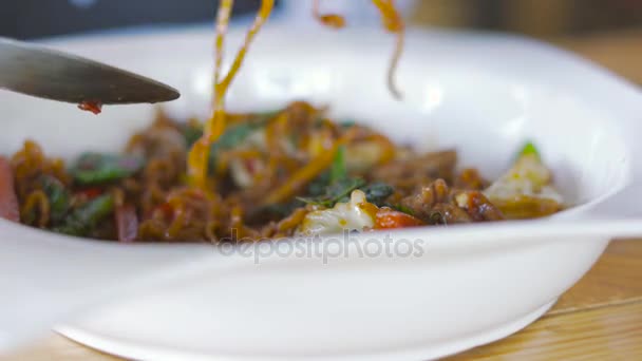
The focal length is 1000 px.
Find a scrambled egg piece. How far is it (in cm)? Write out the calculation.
Pixel: (340, 216)
Opposite edges: (297, 229), (376, 207)
Apparent span = √((376 - 297)² + (229 - 207)²) = 82 px
True span ≈ 2.9 cm
Depth = focal length · true span / apparent span = 1000 · 2.9 / 82 = 35.4 cm
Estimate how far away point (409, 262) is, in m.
0.28
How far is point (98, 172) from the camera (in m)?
0.44
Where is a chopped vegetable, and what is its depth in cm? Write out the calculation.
Pixel: (526, 188)
Opposite edges: (504, 214), (544, 165)
Apparent span = √((544 - 504)² + (214 - 165)²) = 63 px
True span ≈ 2.6 cm
Depth = focal length · true span / apparent span = 1000 · 2.6 / 63 = 41.3 cm
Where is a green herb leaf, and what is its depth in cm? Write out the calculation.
Pixel: (105, 168)
Opposite edges: (70, 171), (143, 164)
Apparent span = √((143 - 70)² + (171 - 164)²) = 73 px
True span ≈ 3.3 cm
Depth = focal length · true span / apparent span = 1000 · 3.3 / 73 = 45.2 cm
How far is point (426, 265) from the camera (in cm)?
28.8
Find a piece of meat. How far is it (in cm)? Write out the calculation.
Pixel: (478, 206)
Opposite edges: (455, 194), (505, 219)
Apparent span = √((505 - 455)² + (219 - 194)²) = 56 px
True span ≈ 2.0 cm
Depth = focal length · true span / apparent span = 1000 · 2.0 / 56 = 35.7 cm
